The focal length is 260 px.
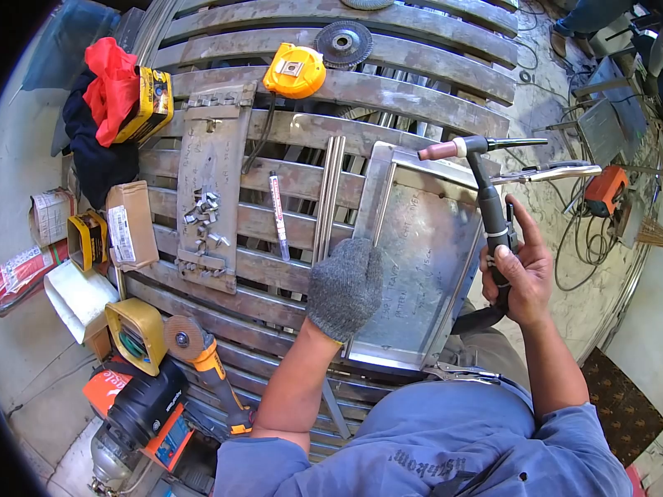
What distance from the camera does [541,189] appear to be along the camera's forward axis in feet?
3.391

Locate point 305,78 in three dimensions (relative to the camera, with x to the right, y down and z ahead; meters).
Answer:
(-0.040, -0.223, 0.280)

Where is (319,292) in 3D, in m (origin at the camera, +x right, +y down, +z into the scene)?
(-0.015, 0.056, 0.320)

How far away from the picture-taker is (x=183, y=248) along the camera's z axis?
0.428m

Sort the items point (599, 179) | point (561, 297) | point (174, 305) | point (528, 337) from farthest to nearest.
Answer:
point (561, 297) > point (599, 179) > point (174, 305) > point (528, 337)

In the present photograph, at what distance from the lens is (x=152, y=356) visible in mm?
436

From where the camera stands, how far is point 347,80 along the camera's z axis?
30.7 cm

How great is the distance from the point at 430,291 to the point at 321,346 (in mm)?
188

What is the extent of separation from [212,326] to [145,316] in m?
0.175

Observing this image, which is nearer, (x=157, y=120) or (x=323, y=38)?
(x=323, y=38)

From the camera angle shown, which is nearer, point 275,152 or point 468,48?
point 468,48

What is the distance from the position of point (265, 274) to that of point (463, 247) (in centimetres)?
32.0

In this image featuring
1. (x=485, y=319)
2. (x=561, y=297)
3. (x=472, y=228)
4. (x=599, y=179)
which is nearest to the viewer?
(x=485, y=319)

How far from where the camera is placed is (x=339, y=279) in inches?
11.90

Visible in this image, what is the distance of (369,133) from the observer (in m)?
0.326

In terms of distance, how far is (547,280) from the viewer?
0.222 meters

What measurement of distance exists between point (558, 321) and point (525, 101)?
1.485 m

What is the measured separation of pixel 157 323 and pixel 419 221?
583 mm

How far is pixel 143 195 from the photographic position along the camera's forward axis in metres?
0.389

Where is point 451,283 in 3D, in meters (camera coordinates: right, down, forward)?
(0.190, 0.056, 0.371)

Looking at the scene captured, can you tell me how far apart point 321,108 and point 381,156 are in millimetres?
706

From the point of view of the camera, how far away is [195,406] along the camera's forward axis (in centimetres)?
60.2

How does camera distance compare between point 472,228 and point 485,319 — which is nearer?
point 485,319
